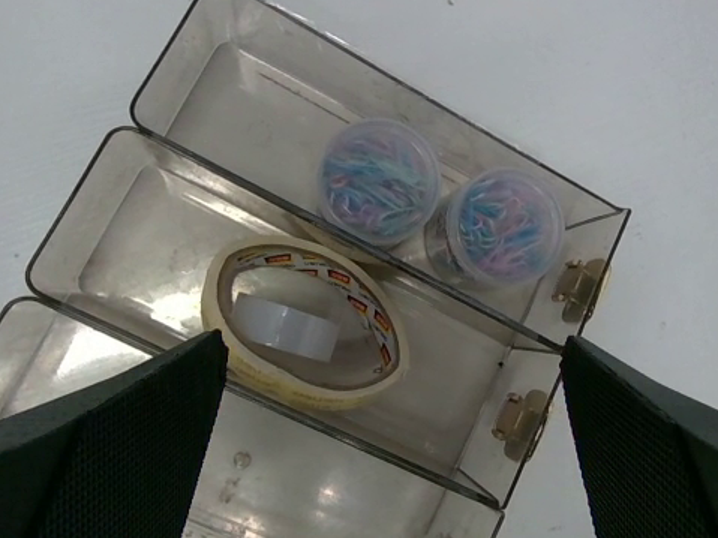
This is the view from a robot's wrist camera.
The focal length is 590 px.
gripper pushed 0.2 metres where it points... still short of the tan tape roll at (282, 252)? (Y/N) N.
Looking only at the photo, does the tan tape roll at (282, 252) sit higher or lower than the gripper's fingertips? Higher.
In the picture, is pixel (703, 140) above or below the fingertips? Above.
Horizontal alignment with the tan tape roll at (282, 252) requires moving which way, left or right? left
